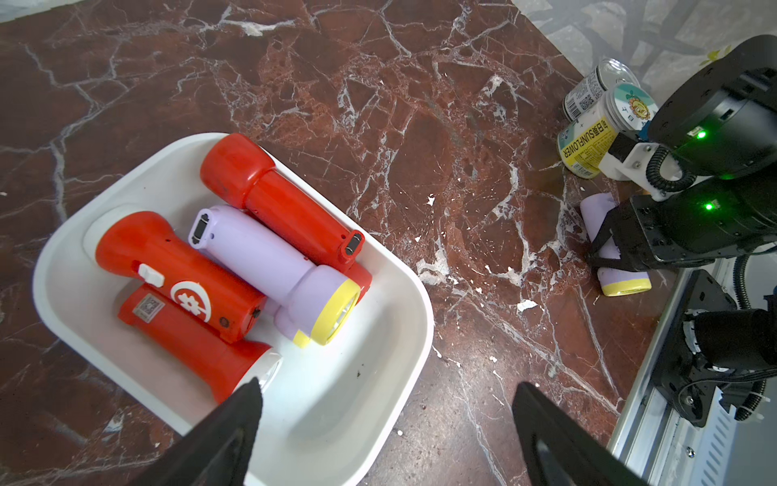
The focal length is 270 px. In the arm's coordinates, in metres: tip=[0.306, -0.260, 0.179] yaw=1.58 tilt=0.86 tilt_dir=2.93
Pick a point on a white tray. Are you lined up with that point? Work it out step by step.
White tray: at (336, 400)
Going straight down, the gripper lands at: (341, 369)
Error right in the picture ≈ -0.004 m
Error up in the picture ≈ -0.023 m
Picture right, in the arm's axes = (cos(yaw), sin(yaw)) = (cos(1.58), sin(1.58)) = (-0.009, 1.000)
Picture up, in the arm's axes = (-sin(yaw), cos(yaw)) = (-1.000, -0.009)
Move = error right * picture right + error up * picture up = -0.004 * (-0.009, 1.000) + (-0.023) * (-1.000, -0.009) = (0.023, -0.004) m
Goal = tip + move = (0.306, -0.260) + (0.023, -0.004) = (0.329, -0.264) m
Length of the move = sqrt(0.023^2 + (-0.004)^2) = 0.023 m
Lined up (within 0.02 m)? 0.023 >= 0.02, so no
